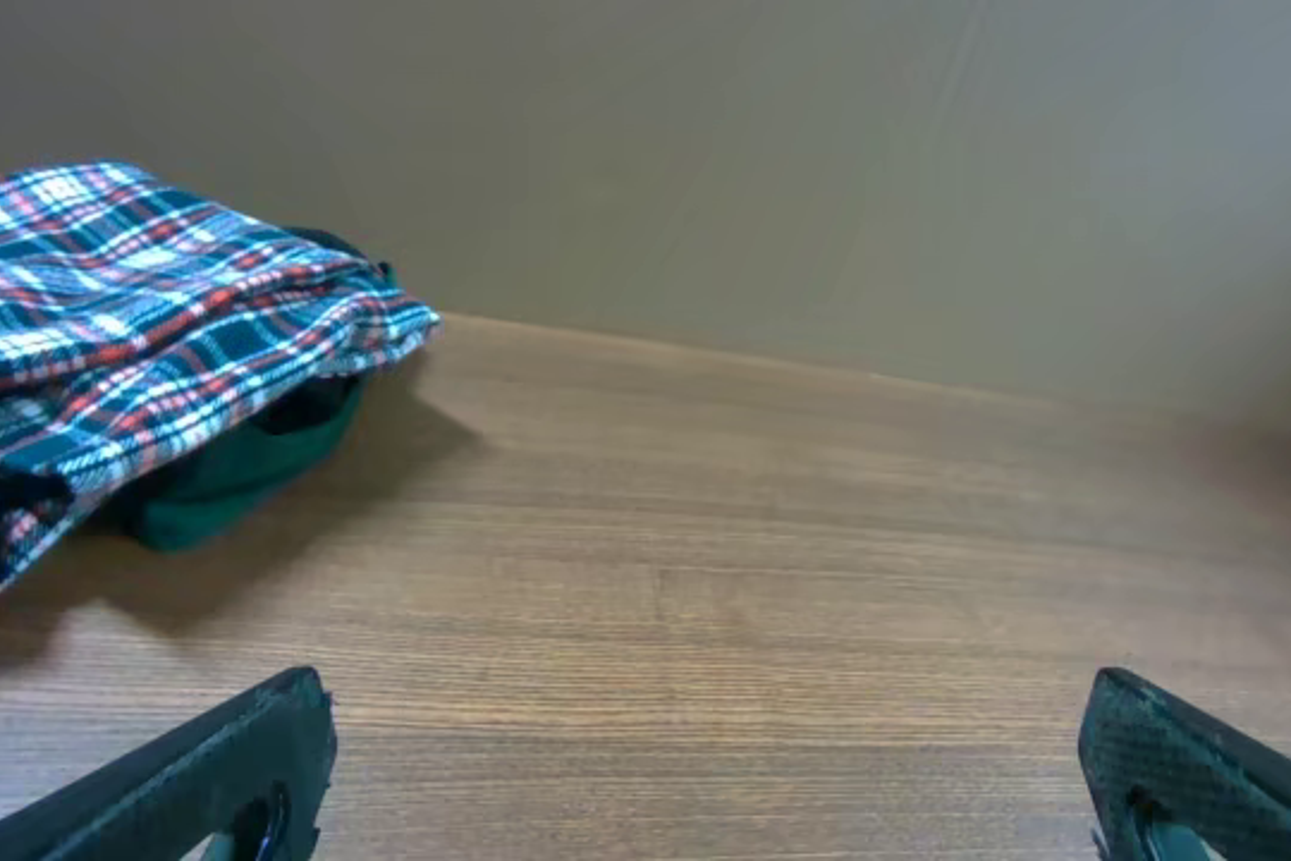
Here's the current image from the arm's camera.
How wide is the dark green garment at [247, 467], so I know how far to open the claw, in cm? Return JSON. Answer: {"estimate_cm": 3.6}
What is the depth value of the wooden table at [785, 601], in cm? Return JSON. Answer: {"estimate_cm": 38.6}
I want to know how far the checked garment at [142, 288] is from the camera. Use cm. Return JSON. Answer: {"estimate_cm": 37.7}
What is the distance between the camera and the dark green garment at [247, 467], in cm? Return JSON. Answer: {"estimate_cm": 34.4}
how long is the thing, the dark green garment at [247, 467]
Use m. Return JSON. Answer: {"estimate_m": 0.118}
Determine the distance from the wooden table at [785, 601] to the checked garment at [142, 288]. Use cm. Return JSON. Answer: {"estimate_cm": 35.2}
